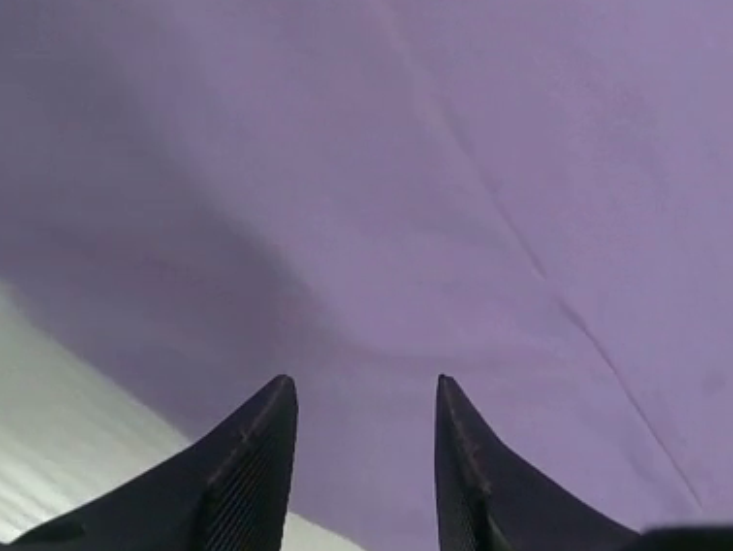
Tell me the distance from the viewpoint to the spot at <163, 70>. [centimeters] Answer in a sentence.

From the viewpoint of this photo, the spot at <163, 70> is 19.0 cm away.

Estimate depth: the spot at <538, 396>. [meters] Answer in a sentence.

Looking through the camera, the spot at <538, 396> is about 0.288 m away.

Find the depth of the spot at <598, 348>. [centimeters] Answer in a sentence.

Relative to the camera, the spot at <598, 348> sits at a depth of 29.5 cm.

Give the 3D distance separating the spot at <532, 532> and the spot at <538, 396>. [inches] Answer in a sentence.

The direct distance between the spot at <532, 532> and the spot at <538, 396> works out to 8.6 in.

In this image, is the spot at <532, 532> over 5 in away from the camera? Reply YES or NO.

NO

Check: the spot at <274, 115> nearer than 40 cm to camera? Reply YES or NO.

YES

